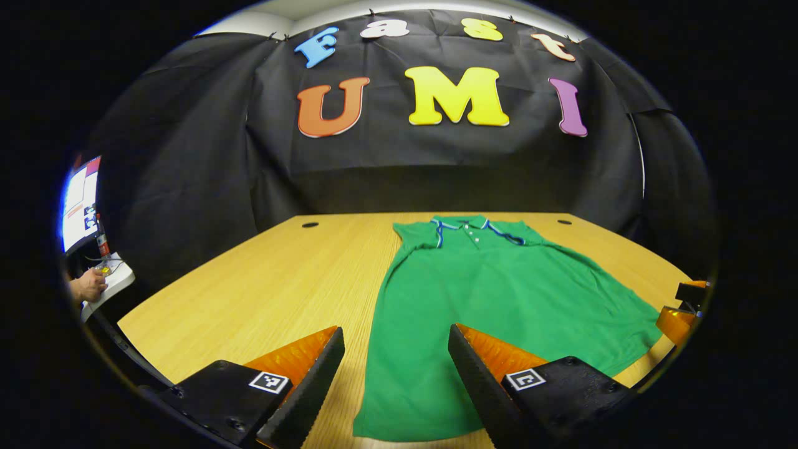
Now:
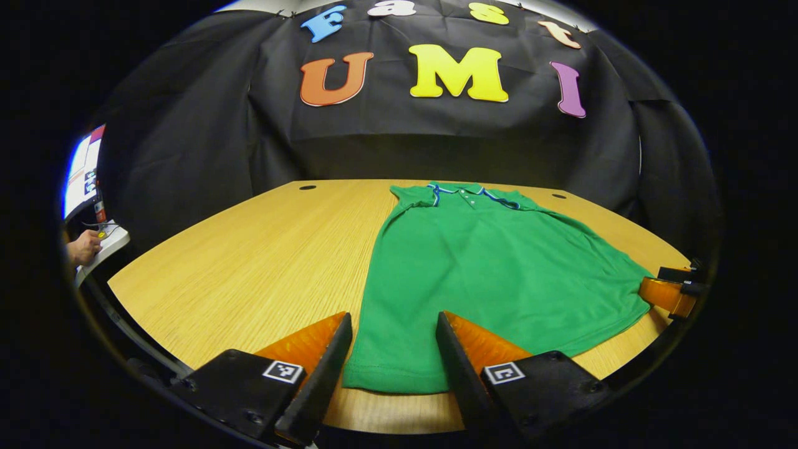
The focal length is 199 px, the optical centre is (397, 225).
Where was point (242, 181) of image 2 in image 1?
[245, 217]
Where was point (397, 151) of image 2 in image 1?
[399, 184]
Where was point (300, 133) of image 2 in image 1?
[301, 165]
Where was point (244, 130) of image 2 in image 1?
[244, 161]
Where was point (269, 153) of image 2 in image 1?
[271, 186]
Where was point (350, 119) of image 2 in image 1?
[350, 151]
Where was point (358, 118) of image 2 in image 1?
[358, 150]
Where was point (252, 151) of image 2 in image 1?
[253, 183]
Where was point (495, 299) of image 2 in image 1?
hidden
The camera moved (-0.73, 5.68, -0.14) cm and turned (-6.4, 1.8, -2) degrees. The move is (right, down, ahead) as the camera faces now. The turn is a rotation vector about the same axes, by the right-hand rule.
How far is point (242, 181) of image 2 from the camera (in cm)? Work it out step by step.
Match in image 1: (245, 217)
Lens distortion: too large to triangulate
Depth ~ 63.9 cm
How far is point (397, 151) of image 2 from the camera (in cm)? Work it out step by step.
Match in image 1: (399, 184)
Lens distortion: too large to triangulate
Depth ~ 63.8 cm
